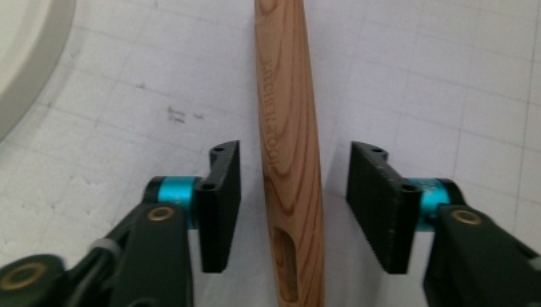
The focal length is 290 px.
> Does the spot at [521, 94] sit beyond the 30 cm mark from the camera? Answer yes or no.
no
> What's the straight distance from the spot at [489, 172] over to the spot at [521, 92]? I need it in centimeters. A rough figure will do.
4
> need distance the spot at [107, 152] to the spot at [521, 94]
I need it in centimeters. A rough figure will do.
17
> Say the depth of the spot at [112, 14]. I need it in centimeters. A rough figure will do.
13
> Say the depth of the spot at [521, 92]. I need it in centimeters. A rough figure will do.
12
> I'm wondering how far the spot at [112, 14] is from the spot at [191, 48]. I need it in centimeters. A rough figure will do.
4
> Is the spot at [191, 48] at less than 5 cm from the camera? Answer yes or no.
no
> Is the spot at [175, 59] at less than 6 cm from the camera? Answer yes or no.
no
